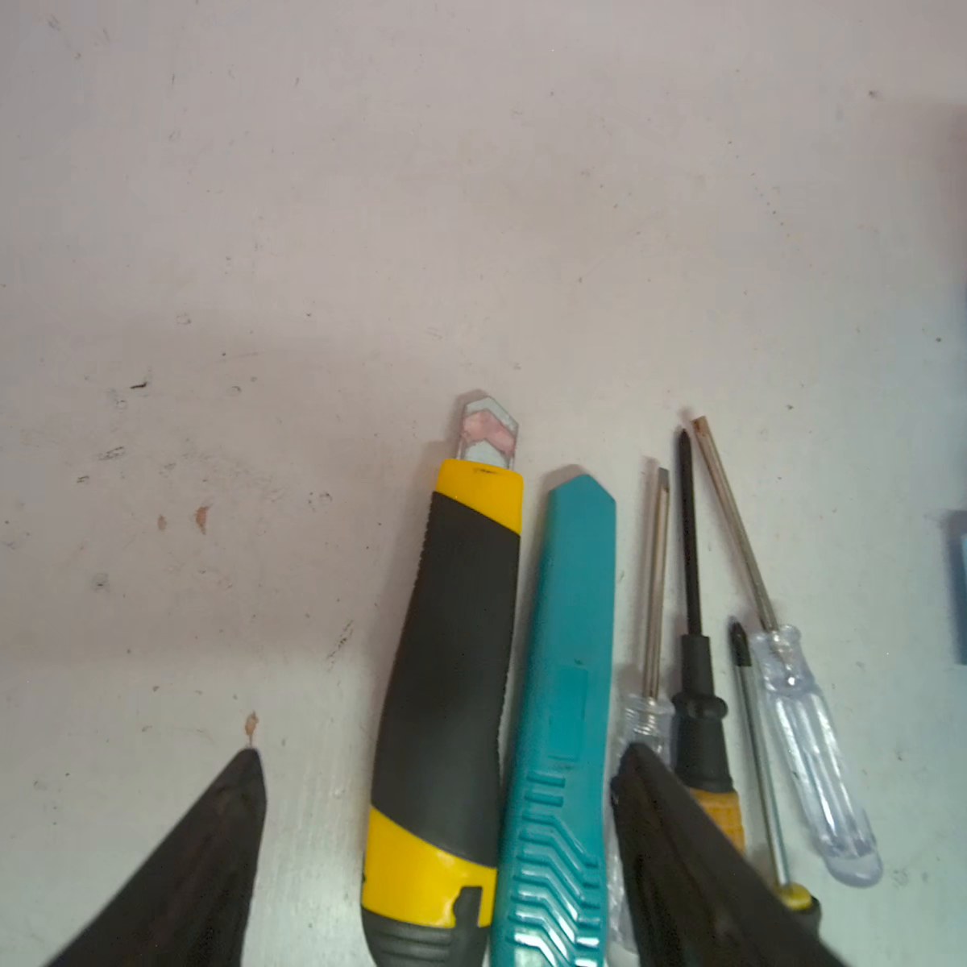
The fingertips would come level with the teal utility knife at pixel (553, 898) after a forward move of 25 millimetres.
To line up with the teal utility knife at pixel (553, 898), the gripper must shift right.
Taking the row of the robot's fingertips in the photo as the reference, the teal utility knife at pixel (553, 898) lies below it.
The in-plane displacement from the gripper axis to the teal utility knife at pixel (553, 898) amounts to 34 millimetres to the right and 82 millimetres down.
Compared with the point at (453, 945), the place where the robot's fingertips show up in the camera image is higher.
